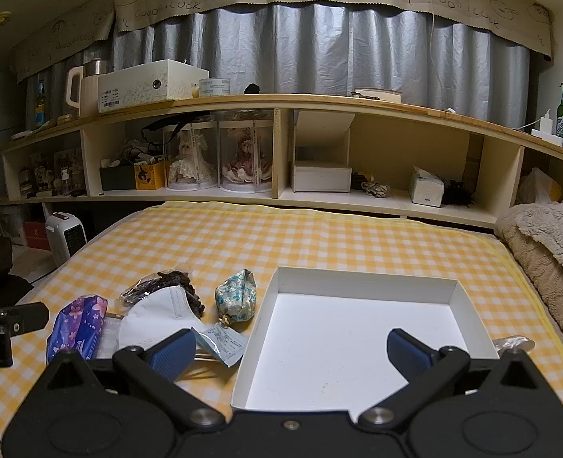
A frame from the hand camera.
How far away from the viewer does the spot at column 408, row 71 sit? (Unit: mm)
885

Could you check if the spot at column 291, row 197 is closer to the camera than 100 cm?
yep

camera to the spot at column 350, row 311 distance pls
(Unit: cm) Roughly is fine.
45

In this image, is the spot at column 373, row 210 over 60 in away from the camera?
nope

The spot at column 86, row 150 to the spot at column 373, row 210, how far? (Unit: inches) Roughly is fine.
39

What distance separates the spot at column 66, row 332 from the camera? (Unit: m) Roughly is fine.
0.31

